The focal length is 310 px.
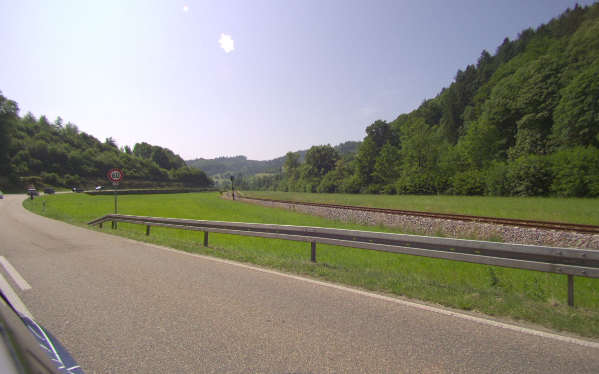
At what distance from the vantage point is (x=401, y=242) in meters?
12.5

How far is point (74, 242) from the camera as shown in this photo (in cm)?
1000

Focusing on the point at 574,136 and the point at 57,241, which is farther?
the point at 574,136

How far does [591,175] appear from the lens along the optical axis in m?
36.3

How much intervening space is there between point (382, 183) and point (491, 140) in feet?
84.7

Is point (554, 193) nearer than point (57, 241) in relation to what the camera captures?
No

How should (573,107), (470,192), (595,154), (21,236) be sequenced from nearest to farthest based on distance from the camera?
1. (21,236)
2. (595,154)
3. (470,192)
4. (573,107)

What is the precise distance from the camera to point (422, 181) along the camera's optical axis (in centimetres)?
6107

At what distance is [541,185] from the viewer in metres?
41.5

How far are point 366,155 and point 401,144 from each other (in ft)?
36.7

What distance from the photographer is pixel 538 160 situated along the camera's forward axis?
43.3 metres

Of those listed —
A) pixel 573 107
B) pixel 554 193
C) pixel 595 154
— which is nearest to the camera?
pixel 595 154

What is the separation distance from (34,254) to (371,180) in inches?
3014

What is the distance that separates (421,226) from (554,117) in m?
74.3

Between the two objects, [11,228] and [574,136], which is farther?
[574,136]

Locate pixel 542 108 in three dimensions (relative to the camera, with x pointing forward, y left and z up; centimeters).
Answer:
(7572, -6010, 1840)

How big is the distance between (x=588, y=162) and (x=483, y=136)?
19.6 meters

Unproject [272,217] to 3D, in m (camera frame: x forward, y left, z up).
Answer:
(24.27, 1.71, -2.39)

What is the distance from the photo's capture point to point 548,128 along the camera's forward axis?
75.8 meters

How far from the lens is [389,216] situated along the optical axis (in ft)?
62.0

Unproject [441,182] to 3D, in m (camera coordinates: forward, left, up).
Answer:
(57.59, -27.19, 0.70)

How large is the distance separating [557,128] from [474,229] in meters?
72.9

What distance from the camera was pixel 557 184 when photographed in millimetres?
40060
